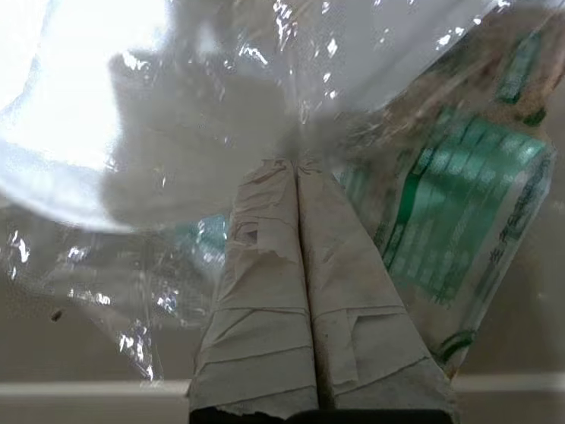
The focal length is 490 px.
how far away is the surface at (52, 328) from the camera in this shot
Answer in centimeters. Leave out the unit.

28.5

Not the pixel distance, the real one: how far is the surface at (493, 254) from the surface at (52, 328) in centimeters? Leave out the unit.

24.4

Report the point-to-point distance between the surface at (503, 243) and the surface at (38, 392). Answer in centimeters. Leave out the unit.

25.2

